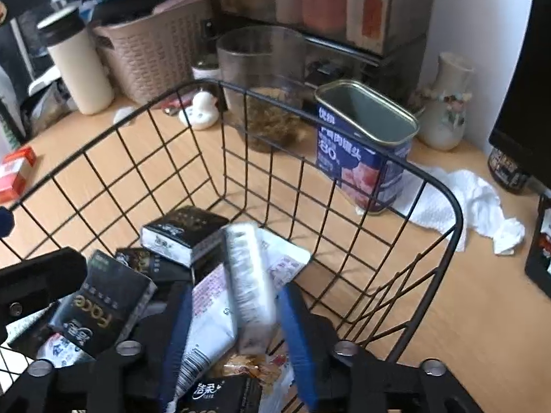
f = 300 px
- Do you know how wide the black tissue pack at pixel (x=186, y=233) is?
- 5.2cm.
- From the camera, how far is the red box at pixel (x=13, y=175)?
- 34.3cm.
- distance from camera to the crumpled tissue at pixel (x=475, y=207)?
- 23.6cm.
